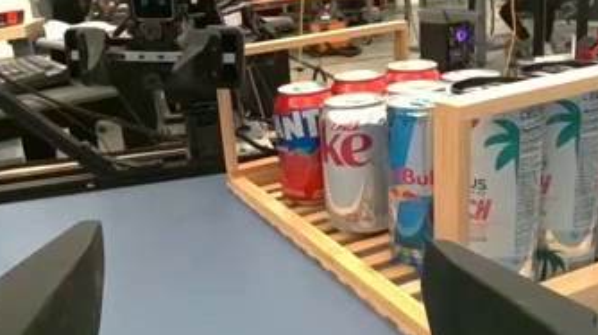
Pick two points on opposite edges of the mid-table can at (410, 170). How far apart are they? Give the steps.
Actual size: about 13.5 cm
Endpoints: (410, 97), (410, 266)
Size in the image = 266 - 97 = 169 px
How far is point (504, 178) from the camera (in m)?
0.35
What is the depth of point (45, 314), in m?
0.07
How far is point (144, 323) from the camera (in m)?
0.45
